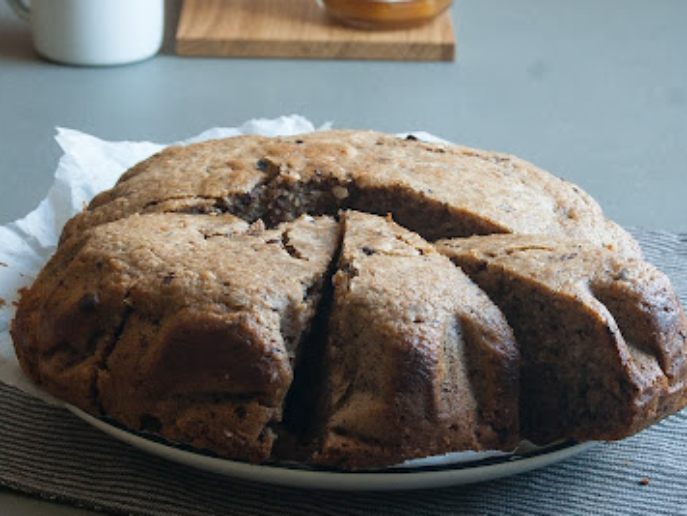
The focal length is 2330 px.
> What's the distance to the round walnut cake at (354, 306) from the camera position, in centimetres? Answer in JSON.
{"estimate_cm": 81.8}
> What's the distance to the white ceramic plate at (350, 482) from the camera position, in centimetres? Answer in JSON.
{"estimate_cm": 80.7}
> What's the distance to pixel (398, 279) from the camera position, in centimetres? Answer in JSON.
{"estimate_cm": 82.6}
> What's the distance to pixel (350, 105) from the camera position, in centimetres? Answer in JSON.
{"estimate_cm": 117.5}
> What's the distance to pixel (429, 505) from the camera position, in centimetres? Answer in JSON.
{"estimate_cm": 82.6}
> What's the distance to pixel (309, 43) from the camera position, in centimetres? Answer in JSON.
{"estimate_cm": 124.2}
